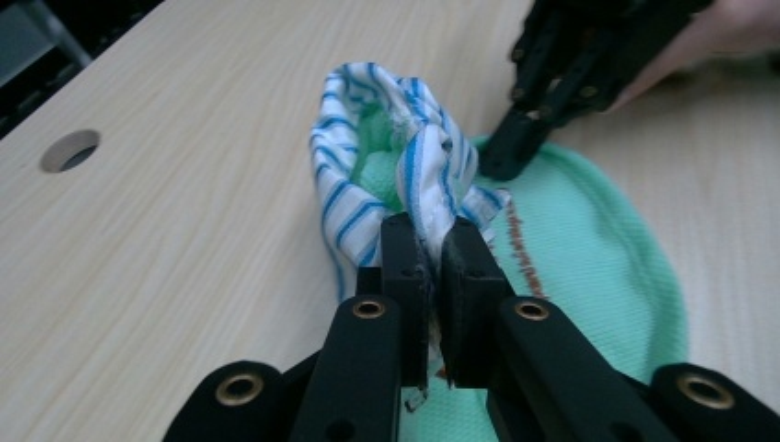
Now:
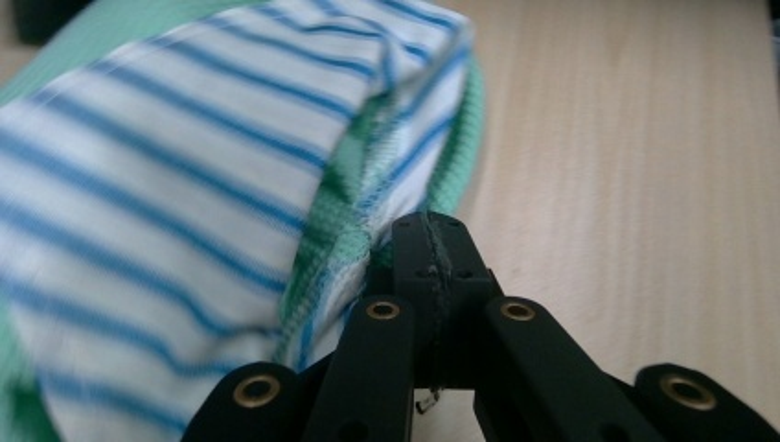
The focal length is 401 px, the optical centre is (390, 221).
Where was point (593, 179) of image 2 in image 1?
[703, 283]
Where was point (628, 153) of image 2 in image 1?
[730, 263]
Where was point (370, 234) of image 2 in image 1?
hidden
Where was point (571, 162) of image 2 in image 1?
[683, 272]
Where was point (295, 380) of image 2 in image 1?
on the gripper
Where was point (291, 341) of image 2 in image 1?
hidden
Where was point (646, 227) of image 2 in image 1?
[756, 318]
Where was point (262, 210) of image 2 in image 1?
hidden
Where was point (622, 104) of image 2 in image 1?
[719, 226]
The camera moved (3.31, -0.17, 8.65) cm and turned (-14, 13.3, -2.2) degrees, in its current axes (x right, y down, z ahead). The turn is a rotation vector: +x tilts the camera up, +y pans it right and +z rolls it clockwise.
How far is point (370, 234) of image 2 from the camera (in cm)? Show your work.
Same point in image 1: hidden, so can't triangulate
Depth by eye ≈ 9.7 cm
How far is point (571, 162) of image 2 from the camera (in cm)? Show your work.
Same point in image 1: (683, 272)
Lens distortion: small
Corrected for the turn = (683, 272) rotated by (14, -13.3, 2.2) degrees = (558, 181)
Parallax in y = 181 − 162 = 19 px
Pixels from centre = 181 − 221 = -40 px
Depth = (focal length × move down − pixels from centre × move ahead) ÷ parallax = (401 × (-0.17) − (-40) × 8.65) ÷ 19 = (-68.17 − (-346)) ÷ 19 = 277.83 ÷ 19 = 14.6 cm
